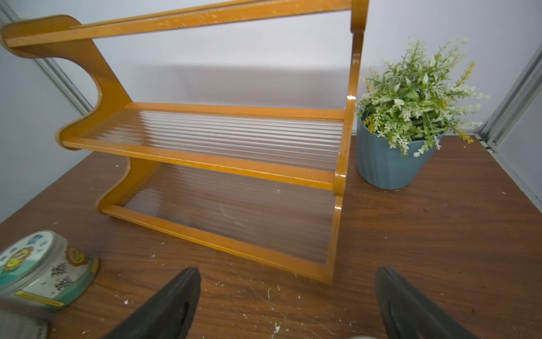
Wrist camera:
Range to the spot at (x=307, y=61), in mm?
432
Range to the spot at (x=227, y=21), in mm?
158
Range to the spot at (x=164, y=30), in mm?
180
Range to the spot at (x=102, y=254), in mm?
358
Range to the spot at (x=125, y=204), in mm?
435
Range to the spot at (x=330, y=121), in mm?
279
